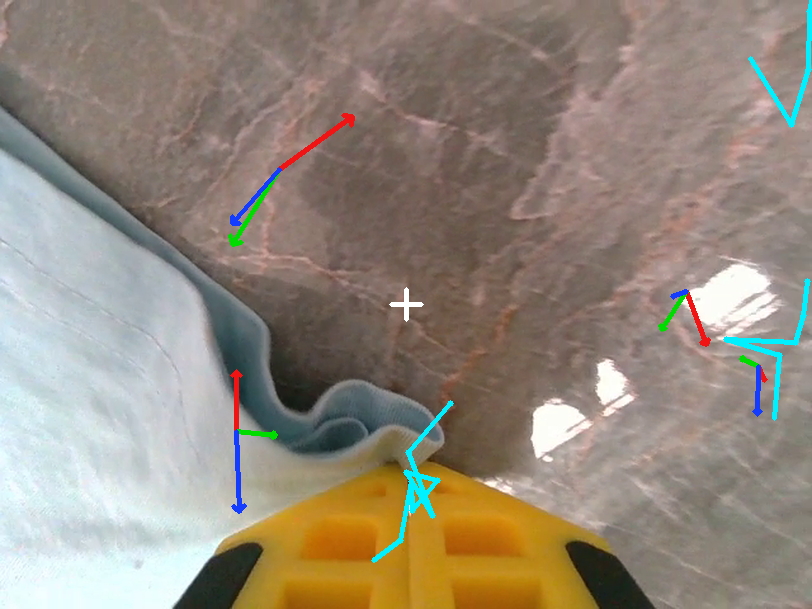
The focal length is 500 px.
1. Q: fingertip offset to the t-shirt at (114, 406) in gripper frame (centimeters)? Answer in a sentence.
To land the fingertips on the t-shirt at (114, 406), translate the gripper 5.8 cm left, 1.2 cm up and 0.9 cm forward.
